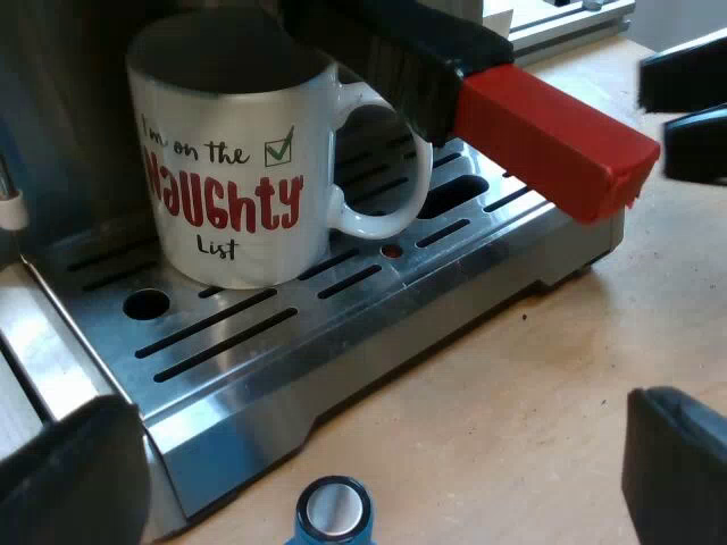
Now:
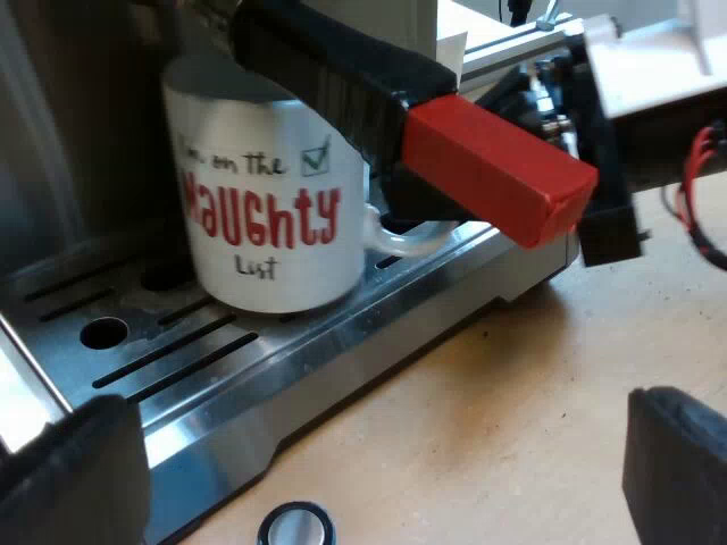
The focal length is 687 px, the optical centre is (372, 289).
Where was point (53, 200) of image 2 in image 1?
[99, 171]
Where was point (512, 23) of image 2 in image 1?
[557, 3]
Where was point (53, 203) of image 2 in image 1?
[99, 175]
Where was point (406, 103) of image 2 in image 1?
[460, 72]
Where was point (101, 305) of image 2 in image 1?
[143, 277]
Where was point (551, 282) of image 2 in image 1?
[593, 266]
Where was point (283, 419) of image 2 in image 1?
[320, 395]
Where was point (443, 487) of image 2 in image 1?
[479, 469]
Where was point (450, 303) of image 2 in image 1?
[490, 285]
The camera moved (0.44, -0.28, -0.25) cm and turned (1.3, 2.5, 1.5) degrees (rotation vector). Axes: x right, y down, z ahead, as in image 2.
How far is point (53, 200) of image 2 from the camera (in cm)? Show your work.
In image 1: (99, 171)
Lens distortion: small
Without the rotation = (99, 171) rotated by (-1.3, -2.5, -1.5) degrees = (62, 193)
Shift in x = 62 − 53 = 9 px, too small to triangulate
Depth ≈ 30.8 cm
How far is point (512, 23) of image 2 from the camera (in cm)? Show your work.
In image 1: (557, 3)
Lens distortion: small
Without the rotation = (557, 3) rotated by (-1.3, -2.5, -1.5) degrees = (517, 20)
Shift in x = 517 − 512 = 5 px, too small to triangulate
Depth ≈ 108.3 cm
